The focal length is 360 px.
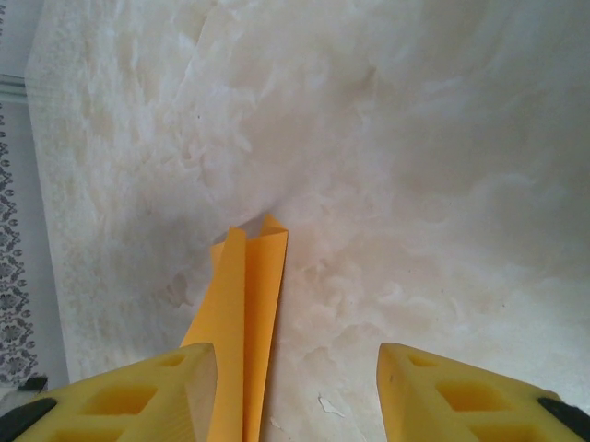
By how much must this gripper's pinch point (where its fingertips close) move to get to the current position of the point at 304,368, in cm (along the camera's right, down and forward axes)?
(0.4, 4.1, 9.8)

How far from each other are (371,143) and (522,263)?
0.07m

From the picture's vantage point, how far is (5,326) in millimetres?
665

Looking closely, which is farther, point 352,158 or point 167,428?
point 352,158

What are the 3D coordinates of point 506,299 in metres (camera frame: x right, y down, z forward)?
(0.069, 0.024, 0.117)

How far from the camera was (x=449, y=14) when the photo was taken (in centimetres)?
12.1

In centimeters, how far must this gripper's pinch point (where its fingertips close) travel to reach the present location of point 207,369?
2.3

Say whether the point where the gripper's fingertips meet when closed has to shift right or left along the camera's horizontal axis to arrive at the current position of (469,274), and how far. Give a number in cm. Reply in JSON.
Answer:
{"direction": "right", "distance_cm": 6.0}

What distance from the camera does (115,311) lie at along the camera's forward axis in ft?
1.36

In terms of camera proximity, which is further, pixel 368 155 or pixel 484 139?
pixel 368 155

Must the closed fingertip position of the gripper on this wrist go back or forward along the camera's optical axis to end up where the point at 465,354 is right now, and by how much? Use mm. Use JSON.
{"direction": "forward", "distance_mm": 36}

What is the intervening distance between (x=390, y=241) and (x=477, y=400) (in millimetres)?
80

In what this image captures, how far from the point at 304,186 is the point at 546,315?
0.11 m

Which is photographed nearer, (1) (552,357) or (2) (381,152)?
(1) (552,357)

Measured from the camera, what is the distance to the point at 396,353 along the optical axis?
0.08 m

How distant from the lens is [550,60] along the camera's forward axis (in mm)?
103

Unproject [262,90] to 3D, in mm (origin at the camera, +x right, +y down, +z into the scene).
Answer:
(-18, -72, 194)

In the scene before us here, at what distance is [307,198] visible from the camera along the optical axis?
17.8cm

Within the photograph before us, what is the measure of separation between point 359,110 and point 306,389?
143 millimetres

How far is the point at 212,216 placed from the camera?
0.795ft

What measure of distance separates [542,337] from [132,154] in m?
0.33

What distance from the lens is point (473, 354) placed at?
0.416 ft

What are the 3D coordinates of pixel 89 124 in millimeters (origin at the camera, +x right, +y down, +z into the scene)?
(-238, -117, 417)

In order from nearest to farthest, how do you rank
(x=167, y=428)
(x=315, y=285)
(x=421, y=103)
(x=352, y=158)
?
(x=167, y=428), (x=421, y=103), (x=352, y=158), (x=315, y=285)

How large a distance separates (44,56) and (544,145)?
0.68 metres

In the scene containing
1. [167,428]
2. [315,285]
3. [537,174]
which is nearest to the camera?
[167,428]

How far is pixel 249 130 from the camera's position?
20.5 centimetres
